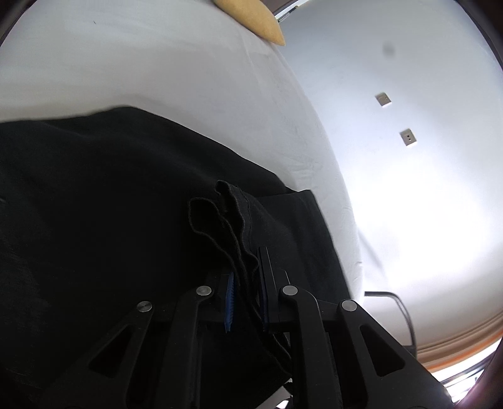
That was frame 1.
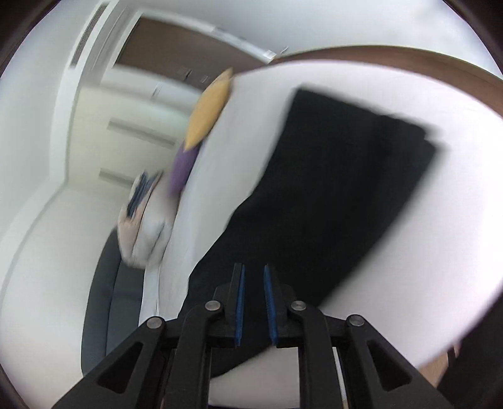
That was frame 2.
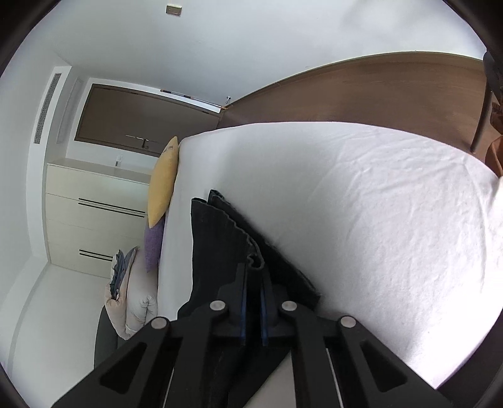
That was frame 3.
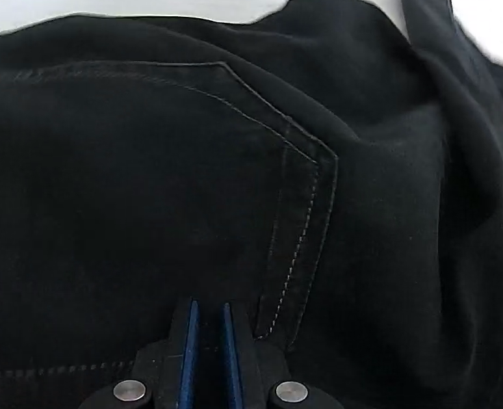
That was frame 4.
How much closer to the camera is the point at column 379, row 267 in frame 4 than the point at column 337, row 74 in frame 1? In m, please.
1.053

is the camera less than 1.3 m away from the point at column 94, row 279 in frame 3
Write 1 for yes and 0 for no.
0

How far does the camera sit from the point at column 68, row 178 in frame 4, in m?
0.111

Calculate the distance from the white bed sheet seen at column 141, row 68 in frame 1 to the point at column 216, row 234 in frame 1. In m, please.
0.217

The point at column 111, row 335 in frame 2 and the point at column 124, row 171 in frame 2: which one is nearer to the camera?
point at column 111, row 335 in frame 2

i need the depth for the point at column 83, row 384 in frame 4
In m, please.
0.095

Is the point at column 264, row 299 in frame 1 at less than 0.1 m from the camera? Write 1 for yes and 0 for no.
1

